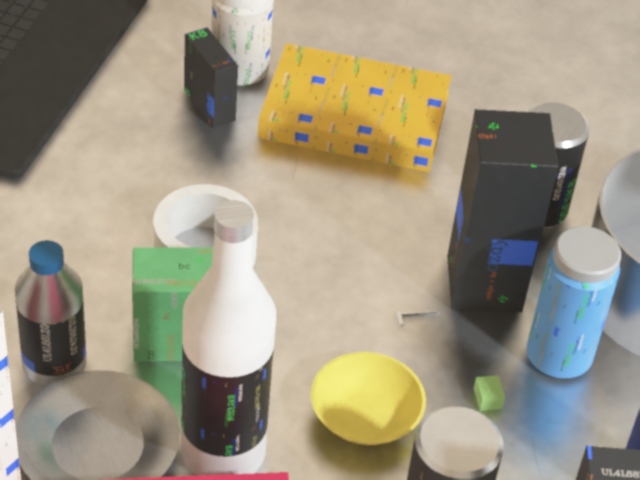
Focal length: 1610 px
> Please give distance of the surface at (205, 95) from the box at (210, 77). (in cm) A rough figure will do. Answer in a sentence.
The distance is about 3 cm.
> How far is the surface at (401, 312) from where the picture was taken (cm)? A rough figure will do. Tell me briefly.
157 cm from the camera.
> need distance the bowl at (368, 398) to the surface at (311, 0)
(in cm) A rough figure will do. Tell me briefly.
Roughly 60 cm.
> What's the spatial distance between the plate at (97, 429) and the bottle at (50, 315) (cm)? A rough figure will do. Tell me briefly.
Roughly 12 cm in a straight line.
